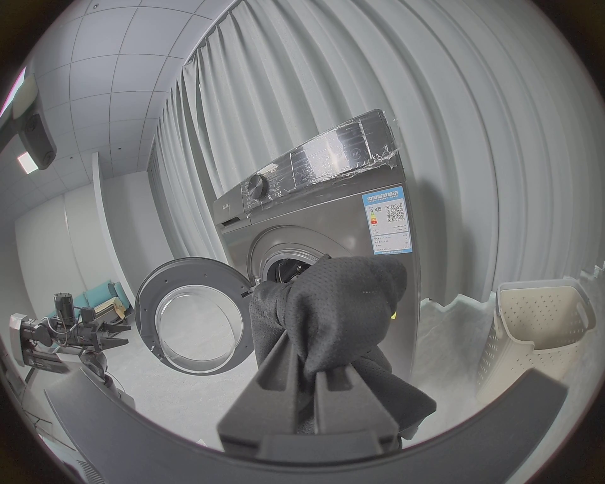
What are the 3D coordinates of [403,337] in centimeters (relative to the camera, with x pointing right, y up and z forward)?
(22.5, -21.6, 30.2)

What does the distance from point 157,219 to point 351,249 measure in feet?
14.953

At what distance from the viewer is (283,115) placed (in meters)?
0.875

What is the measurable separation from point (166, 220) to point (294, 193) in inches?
146.02

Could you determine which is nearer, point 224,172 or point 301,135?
point 301,135

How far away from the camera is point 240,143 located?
1085mm

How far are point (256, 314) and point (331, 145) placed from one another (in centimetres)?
27.8

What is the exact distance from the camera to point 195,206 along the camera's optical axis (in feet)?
5.363

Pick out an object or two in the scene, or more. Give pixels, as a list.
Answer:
- laundry basket (542, 327)

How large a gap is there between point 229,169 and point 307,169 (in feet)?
3.971

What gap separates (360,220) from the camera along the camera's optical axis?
280mm

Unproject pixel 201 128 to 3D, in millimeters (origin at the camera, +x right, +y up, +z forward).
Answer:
(-968, 1069, 1199)

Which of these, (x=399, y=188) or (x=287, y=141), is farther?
(x=287, y=141)

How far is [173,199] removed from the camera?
6.776 feet

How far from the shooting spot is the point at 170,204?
219.9 centimetres

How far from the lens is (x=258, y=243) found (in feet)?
1.589

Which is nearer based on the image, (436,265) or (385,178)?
(385,178)

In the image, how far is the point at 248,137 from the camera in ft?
3.359
